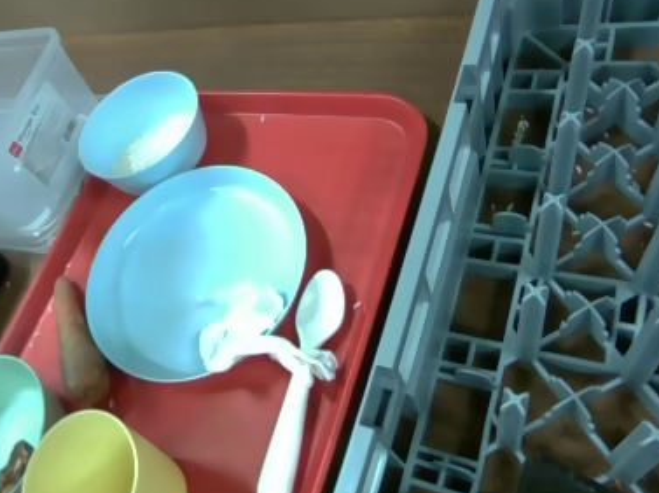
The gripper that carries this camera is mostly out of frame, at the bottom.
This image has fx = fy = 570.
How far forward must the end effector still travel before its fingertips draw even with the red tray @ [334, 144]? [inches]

15.6 in

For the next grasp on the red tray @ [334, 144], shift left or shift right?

right

